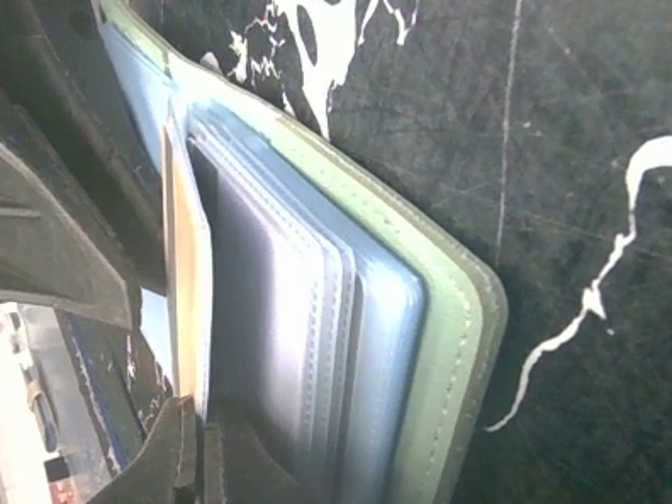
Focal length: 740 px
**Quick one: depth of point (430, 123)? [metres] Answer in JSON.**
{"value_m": 0.100}

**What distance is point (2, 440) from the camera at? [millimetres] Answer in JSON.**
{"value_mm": 2431}

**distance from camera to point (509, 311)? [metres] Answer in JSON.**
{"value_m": 0.093}

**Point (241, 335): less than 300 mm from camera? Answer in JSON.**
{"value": true}

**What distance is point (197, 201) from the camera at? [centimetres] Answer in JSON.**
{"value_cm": 13.6}

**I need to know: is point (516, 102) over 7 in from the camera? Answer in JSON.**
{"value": false}

